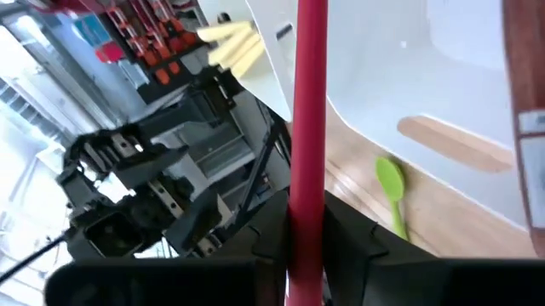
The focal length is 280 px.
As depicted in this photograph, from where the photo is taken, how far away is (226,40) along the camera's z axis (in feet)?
1.203

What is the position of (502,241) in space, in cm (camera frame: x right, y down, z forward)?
(18.7, 7.0, 22.4)

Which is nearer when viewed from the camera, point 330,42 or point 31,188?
point 330,42

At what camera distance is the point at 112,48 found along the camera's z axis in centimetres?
186.2

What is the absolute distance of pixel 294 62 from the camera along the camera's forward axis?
255 mm

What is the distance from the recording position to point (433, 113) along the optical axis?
15.5cm

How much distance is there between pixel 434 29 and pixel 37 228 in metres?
4.010

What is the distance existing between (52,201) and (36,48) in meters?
2.001

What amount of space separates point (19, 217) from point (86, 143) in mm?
3679

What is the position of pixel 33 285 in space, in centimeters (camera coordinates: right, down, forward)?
(-206.1, 110.5, 235.4)

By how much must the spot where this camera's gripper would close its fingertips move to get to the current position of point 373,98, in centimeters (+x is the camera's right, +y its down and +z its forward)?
(5.2, -5.5, 6.3)

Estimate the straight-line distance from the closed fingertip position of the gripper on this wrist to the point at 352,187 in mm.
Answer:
404

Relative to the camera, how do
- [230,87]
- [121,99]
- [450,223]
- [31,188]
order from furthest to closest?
[121,99], [31,188], [230,87], [450,223]

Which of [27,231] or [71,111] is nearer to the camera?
[27,231]

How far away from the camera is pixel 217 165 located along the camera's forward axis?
4951mm

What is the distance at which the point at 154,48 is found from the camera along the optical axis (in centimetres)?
210.7

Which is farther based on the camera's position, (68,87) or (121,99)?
(121,99)

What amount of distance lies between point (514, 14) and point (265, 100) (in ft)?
0.916

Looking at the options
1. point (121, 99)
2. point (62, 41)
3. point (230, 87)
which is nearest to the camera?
point (230, 87)

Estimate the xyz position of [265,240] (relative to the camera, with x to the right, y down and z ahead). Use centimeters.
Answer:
(-0.2, 2.0, 6.6)

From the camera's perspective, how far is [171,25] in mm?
1997

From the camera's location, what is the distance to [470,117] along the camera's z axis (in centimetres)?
14.8

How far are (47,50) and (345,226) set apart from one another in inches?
192.55

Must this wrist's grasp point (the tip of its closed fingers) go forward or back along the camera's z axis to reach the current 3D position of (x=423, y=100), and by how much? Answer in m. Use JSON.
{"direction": "forward", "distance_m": 0.053}

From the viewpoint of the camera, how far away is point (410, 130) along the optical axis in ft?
0.824

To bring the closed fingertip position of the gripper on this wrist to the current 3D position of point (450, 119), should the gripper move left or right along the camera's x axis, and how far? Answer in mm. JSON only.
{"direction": "right", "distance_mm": 86}

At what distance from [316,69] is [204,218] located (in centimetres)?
22.6
